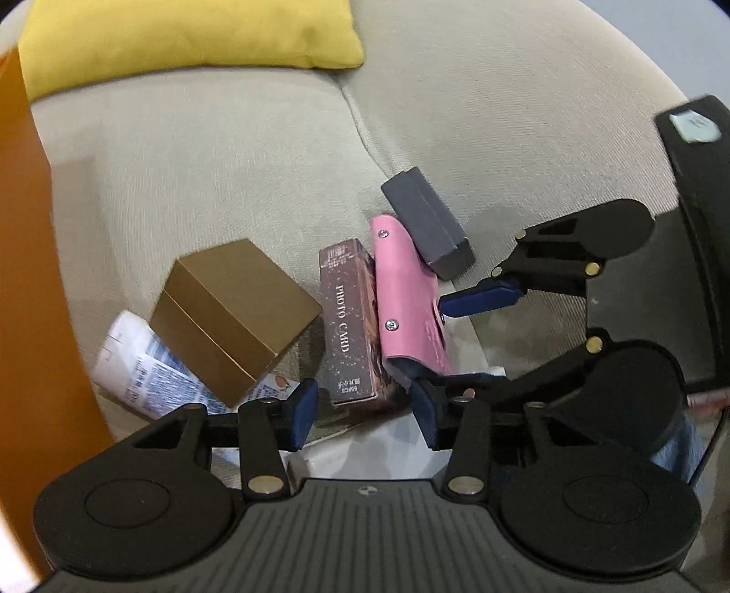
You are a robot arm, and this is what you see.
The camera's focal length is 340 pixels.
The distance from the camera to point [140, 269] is 16.2 cm.
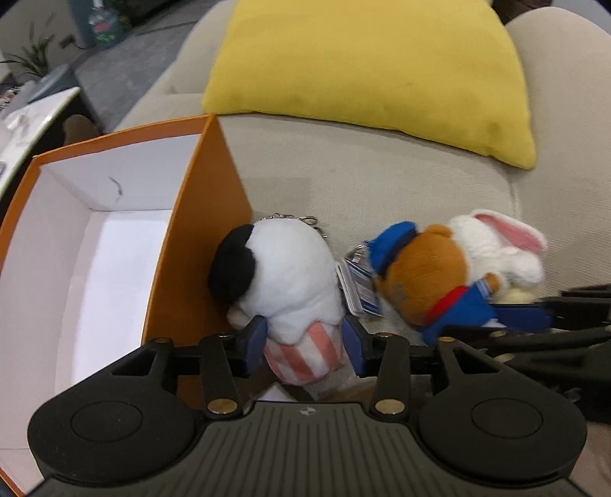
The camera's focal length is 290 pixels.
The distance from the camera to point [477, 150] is 28.7 cm.
